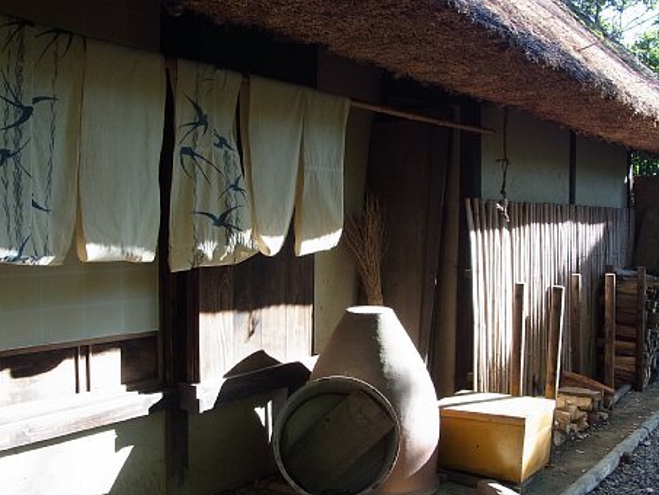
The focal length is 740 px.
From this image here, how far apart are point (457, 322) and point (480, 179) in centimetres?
124

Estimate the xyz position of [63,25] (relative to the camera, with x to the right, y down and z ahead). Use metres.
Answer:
(-1.35, -1.12, 3.71)

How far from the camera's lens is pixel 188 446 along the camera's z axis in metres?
4.40

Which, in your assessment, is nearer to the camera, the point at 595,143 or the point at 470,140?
the point at 470,140

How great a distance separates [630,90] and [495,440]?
372 cm

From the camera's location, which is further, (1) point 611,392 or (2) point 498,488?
(1) point 611,392

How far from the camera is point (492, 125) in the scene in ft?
21.6

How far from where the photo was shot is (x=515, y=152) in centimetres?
700

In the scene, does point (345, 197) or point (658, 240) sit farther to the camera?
point (658, 240)

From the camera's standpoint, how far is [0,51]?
3138 mm

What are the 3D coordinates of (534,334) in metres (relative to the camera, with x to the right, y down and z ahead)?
(1.85, 0.78, 6.69)

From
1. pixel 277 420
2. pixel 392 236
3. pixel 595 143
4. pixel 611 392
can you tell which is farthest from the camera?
pixel 595 143

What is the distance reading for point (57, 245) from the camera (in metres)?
3.34

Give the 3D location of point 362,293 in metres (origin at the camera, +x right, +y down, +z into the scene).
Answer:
(0.27, 0.36, 5.87)

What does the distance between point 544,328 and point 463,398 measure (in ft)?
6.17

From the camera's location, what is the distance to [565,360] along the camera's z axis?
7527mm

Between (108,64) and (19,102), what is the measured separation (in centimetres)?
50

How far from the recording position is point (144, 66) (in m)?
3.71

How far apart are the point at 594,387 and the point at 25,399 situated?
542 cm

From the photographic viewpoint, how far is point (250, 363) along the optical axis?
4.68 meters

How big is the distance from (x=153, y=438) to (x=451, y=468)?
6.79 feet

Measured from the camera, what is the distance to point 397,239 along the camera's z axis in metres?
5.91

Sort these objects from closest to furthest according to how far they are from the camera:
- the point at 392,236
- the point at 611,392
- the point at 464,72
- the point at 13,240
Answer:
the point at 13,240 → the point at 464,72 → the point at 392,236 → the point at 611,392
